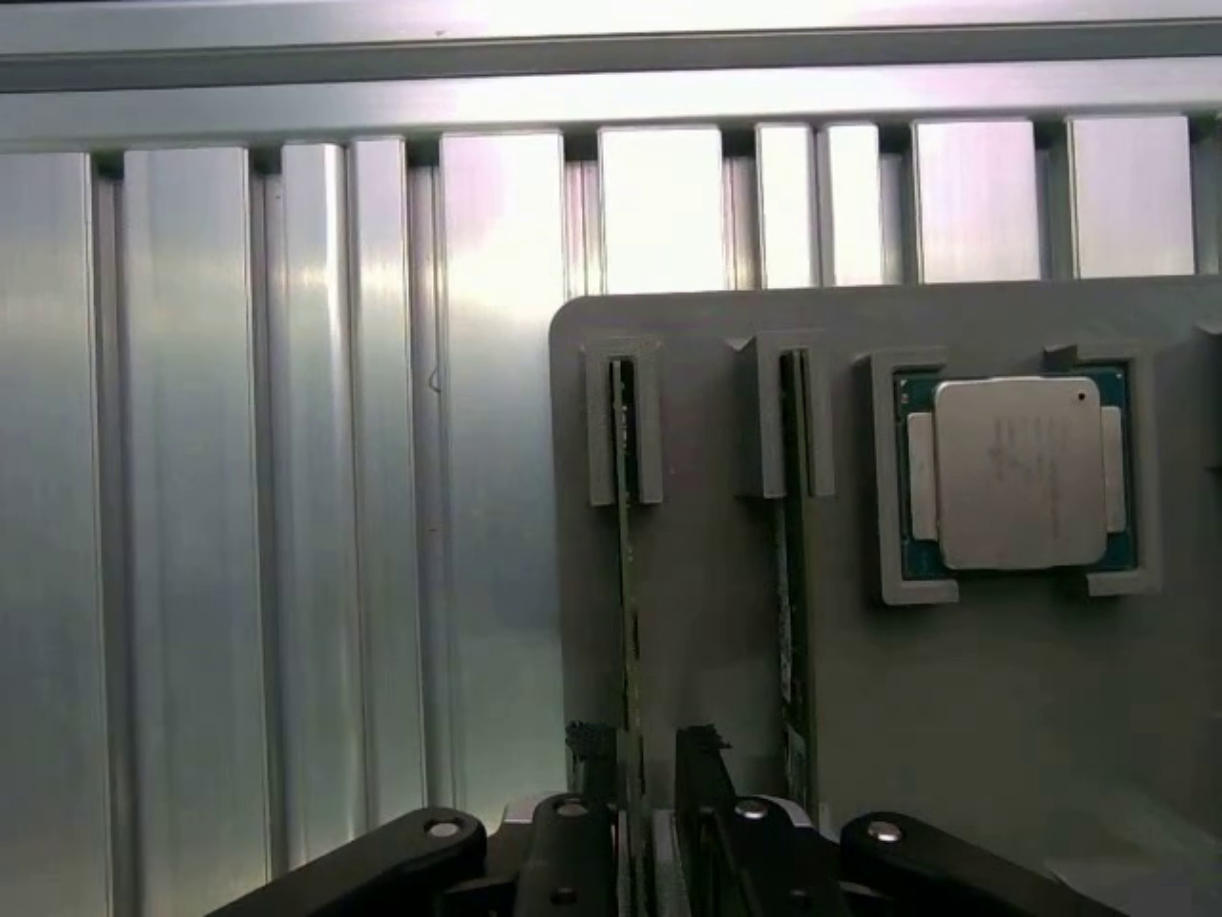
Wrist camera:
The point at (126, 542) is 0.0 centimeters above the work surface.
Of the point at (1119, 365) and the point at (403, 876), the point at (1119, 365) is lower.
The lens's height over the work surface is 18.8 centimeters.
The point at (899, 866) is 9.6 centimeters above the work surface.
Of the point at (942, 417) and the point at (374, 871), the point at (374, 871) is higher.
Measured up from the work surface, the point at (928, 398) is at 1.9 centimeters.
